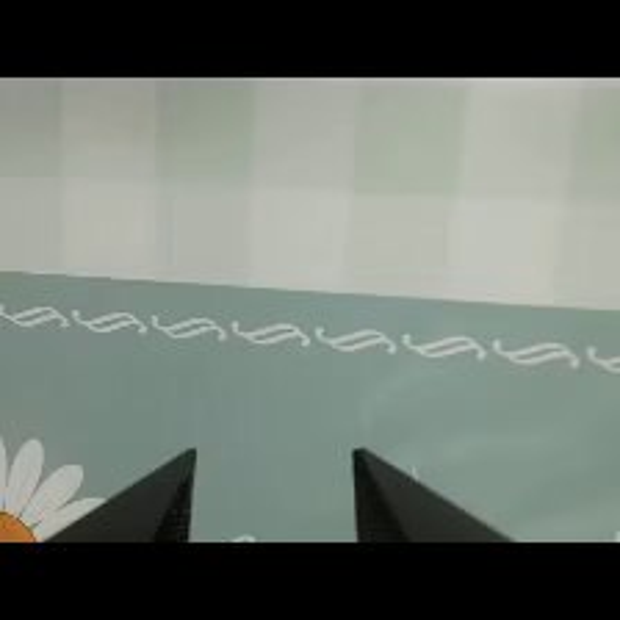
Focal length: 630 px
> Guess how far point (383, 336) is from the lens. Answer in a sentence.
Its depth is about 272 mm.
> What distance separates point (416, 361) from the camera? Answer in a sentence.
It's roughly 271 mm from the lens.
> depth from camera for point (604, 435)
Tell me briefly.
266 mm from the camera.
> Range to point (231, 424)? Answer in a sentence.
Its depth is about 290 mm.
